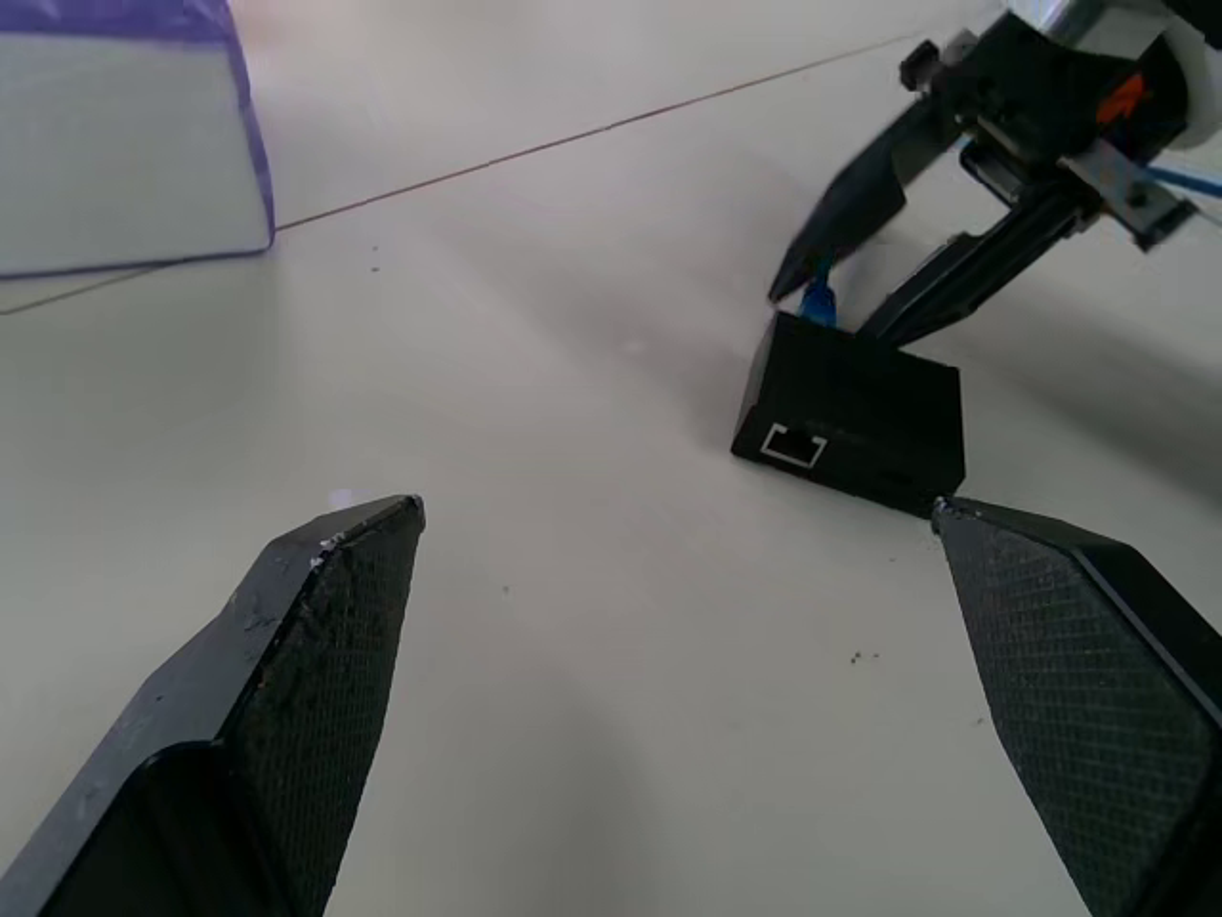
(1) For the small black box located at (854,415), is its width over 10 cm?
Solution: No.
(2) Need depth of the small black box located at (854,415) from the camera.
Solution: About 19.6 cm.
